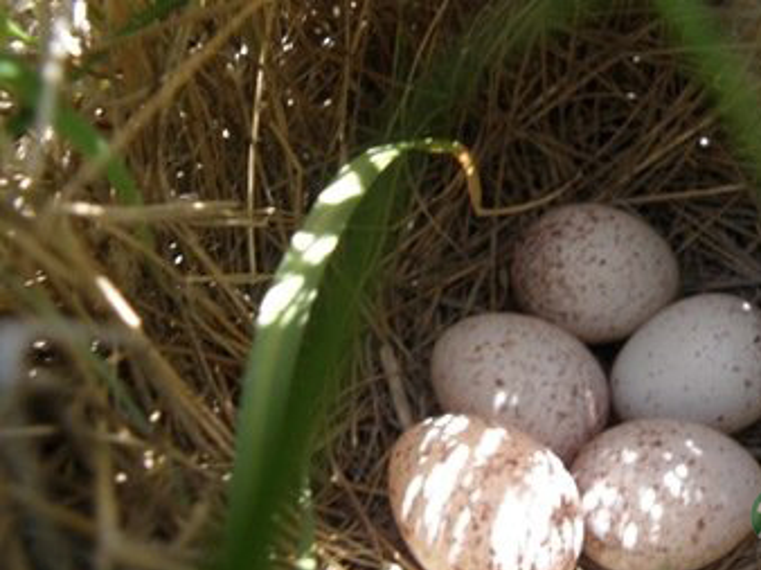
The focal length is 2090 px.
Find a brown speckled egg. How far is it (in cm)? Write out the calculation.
Pixel: (523, 379)
Edges: (435, 343), (606, 413)
Span in pixels = √((606 - 435)² + (413 - 343)²) = 185 px
Actual span ≈ 3.7 cm
Depth = focal length × actual span / span in pixels = 2090 × 3.7 / 185 = 41.8 cm
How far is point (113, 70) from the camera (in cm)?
37.9
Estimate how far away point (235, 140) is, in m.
0.418
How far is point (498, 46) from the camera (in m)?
0.437
